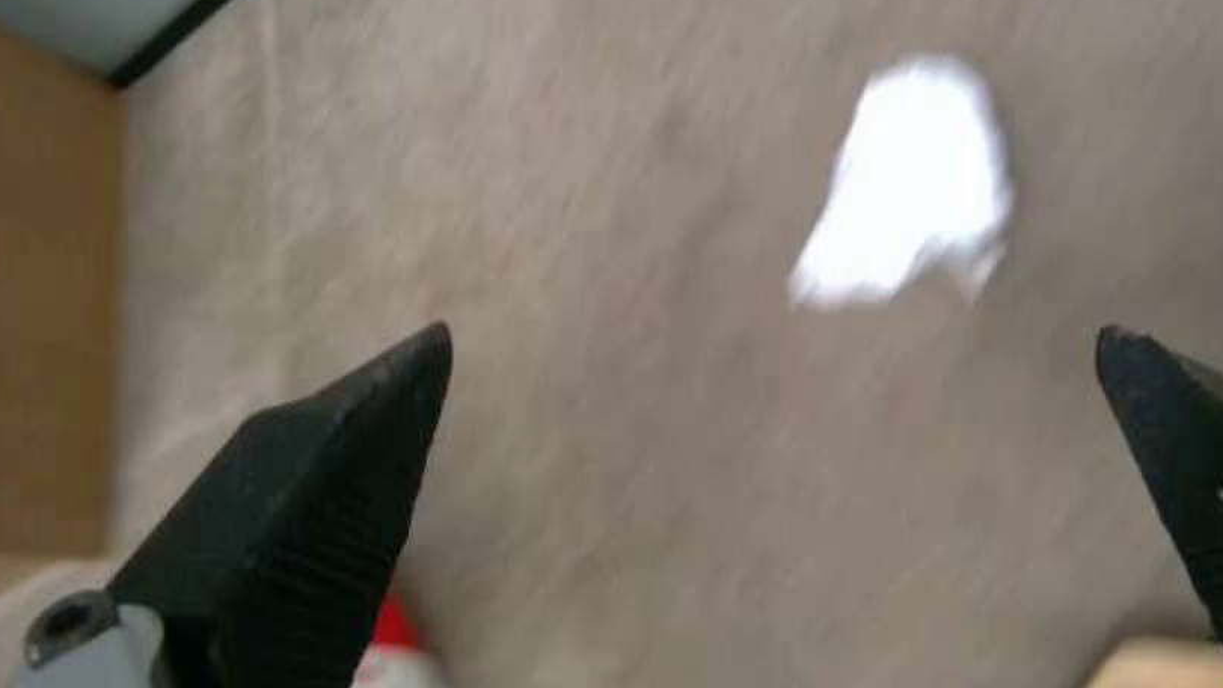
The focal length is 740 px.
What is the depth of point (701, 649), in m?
0.328
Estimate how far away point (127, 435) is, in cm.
53.7
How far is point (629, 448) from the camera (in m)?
0.362
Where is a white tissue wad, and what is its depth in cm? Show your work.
Location: (920, 198)
Edges: (837, 164), (1004, 229)
Span in pixels = √((1004 − 837)² + (229 − 164)²) = 179 px
Actual span ≈ 7.8 cm
Depth = focal length × actual span / span in pixels = 740 × 7.8 / 179 = 32.2 cm
